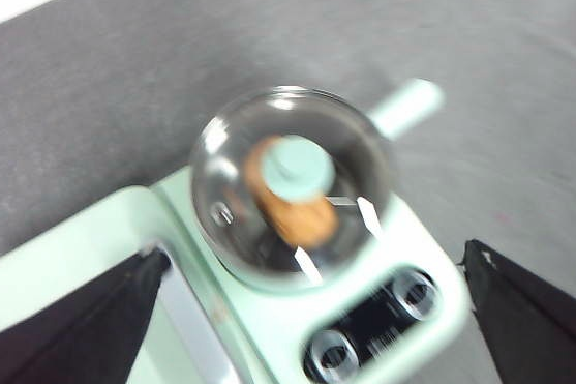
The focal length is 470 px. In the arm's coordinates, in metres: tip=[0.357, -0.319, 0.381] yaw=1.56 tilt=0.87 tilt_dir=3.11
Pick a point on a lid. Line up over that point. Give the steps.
Lid: pixel (293, 167)
Spot straight below the gripper: (307, 359)
Error right in the image ≈ -0.011 m
Error up in the image ≈ 0.109 m
Image right, in the arm's axes = (cos(yaw), sin(yaw)) = (cos(1.56), sin(1.56)) = (0.011, 1.000)
Image up, in the arm's axes = (-sin(yaw), cos(yaw)) = (-1.000, 0.011)
Move = error right × image right + error up × image up = -0.011 × (0.011, 1.000) + 0.109 × (-1.000, 0.011) = (-0.109, -0.010) m
Target = tip + move = (0.357, -0.319) + (-0.109, -0.010) = (0.248, -0.329) m
Distance to move = √((-0.109)² + (-0.010)²) = 0.109 m
Lined up before the move (within 0.02 m)? 0.109 ≥ 0.02, so no
